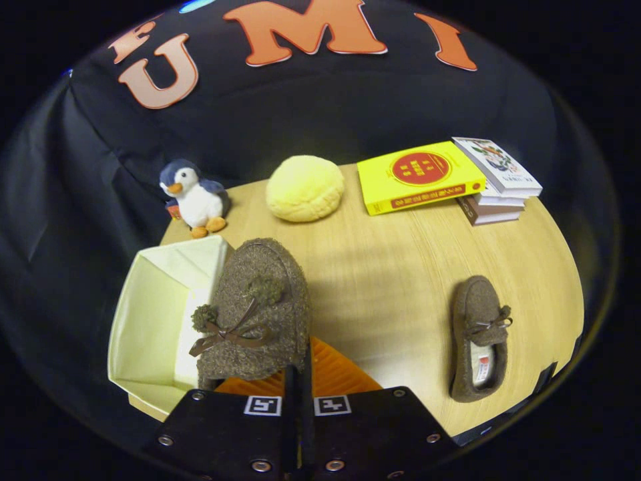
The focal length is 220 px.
- depth from camera for the wooden table @ (387,280)
(in cm) Return JSON.
- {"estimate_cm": 34.8}
- Checking: how far is the point at (277,115) from my camera right now, in cm? Return JSON.
- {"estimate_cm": 50.0}
- I'd like the distance from the camera to the point at (382,149). (in cm) Return JSON.
- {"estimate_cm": 57.0}
- Tell me the distance from the viewpoint to the point at (461,318). (in cm) Return JSON.
- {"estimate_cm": 23.9}
- How far are the wooden table @ (387,280) and the point at (382,149) from each other, in cm? Return JSON.
- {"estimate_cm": 44.5}
- Relative to the point at (407,300), how far back does the point at (416,156) sit, in cm? Return JSON.
- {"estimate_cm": 13.7}
